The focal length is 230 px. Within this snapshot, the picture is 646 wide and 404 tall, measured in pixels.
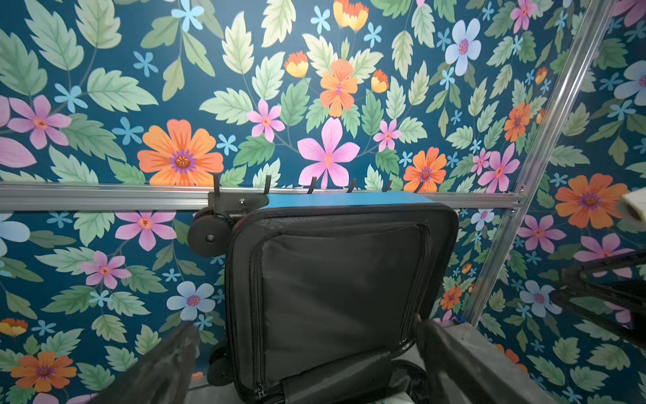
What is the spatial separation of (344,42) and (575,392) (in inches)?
35.36

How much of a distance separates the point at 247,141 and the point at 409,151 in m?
0.344

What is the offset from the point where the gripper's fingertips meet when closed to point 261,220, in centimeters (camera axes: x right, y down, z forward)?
(-6.0, -3.2, 17.9)

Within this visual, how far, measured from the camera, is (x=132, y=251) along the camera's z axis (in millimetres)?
389

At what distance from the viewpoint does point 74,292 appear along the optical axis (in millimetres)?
381

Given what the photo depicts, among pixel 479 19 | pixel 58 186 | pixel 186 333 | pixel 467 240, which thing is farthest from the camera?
pixel 467 240

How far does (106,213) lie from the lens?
0.357 meters

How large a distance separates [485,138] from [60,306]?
92.7 centimetres

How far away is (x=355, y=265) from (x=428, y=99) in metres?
0.353

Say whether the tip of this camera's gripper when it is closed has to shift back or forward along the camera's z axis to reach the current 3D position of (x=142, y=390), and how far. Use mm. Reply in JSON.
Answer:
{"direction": "back", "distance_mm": 30}

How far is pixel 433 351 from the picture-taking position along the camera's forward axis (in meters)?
0.083

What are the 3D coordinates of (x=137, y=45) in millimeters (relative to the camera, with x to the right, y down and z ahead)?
(-230, -196, 298)

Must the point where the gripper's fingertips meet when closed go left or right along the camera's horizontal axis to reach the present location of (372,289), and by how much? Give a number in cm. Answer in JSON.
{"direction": "right", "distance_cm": 11.0}

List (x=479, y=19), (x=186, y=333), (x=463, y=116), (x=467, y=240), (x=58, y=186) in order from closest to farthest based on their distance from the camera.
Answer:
(x=186, y=333), (x=58, y=186), (x=479, y=19), (x=463, y=116), (x=467, y=240)

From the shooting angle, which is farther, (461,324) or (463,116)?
(461,324)

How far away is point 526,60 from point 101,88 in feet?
2.652

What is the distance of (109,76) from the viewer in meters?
0.300

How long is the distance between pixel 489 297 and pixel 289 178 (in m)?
0.755

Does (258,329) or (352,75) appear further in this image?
(352,75)

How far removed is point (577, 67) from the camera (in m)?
0.542

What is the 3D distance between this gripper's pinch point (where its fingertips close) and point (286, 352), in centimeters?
33.8

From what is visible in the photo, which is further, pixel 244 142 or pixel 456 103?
pixel 456 103

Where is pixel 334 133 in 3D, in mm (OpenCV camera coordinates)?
(44, -123, 426)

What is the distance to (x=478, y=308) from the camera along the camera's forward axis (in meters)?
0.728

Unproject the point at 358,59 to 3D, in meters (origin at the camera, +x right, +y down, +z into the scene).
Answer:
(0.083, -0.234, 0.390)

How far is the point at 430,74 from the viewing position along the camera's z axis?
442 mm

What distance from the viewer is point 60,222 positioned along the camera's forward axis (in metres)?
0.343
